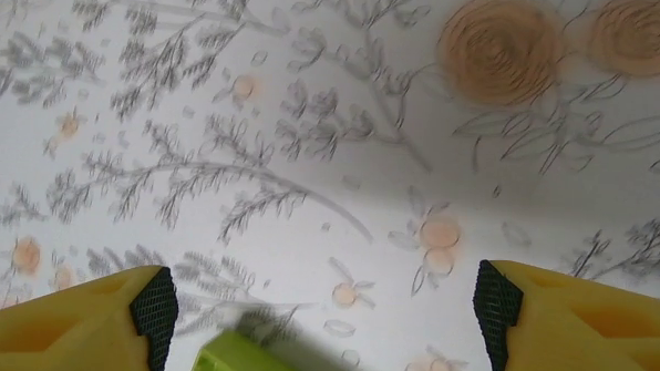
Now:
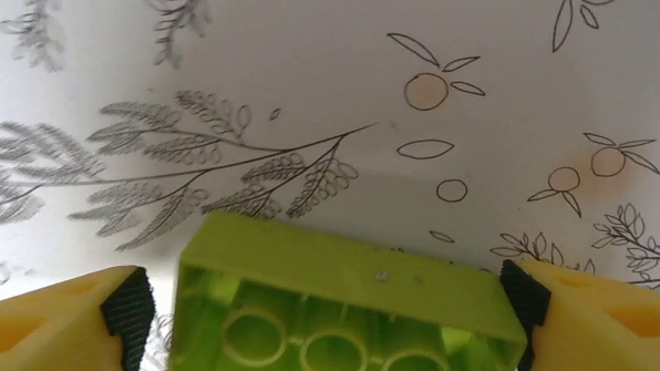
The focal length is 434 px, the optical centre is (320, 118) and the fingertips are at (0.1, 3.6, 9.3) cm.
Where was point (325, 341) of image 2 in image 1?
out of view
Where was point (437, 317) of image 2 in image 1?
out of view
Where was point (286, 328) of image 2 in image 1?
out of view
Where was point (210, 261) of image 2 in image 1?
[214, 356]
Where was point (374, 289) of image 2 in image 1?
out of view
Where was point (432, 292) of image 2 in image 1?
out of view
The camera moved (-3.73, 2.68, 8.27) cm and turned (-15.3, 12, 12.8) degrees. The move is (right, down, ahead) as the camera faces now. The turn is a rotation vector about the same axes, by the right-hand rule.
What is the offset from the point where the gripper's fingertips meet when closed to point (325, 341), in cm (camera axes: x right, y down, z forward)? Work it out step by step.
Same point in image 1: out of view, so can't triangulate
Estimated depth ≈ 8.6 cm
Right of the camera = (x - centre x) × depth / focal length = (325 - 320) × 8.6 / 434 = 0.1 cm
Down from the camera = (y - centre y) × depth / focal length = (341 - 118) × 8.6 / 434 = 4.4 cm
Offset = (right, down, depth) - fingertips = (0.1, 4.4, 8.6) - (0.1, 3.6, 9.3) = (0.0, 0.8, -0.7) cm
Between the fingers? yes
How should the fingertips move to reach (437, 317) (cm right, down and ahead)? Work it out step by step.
Same point in image 1: out of view, so can't triangulate
Estimated depth ≈ 7.8 cm
Right of the camera = (x - centre x) × depth / focal length = (437 - 320) × 7.8 / 434 = 2.1 cm
Down from the camera = (y - centre y) × depth / focal length = (317 - 118) × 7.8 / 434 = 3.6 cm
Offset = (right, down, depth) - fingertips = (2.1, 3.6, 7.8) - (0.1, 3.6, 9.3) = (2.0, 0.0, -1.5) cm
Between the fingers? maybe
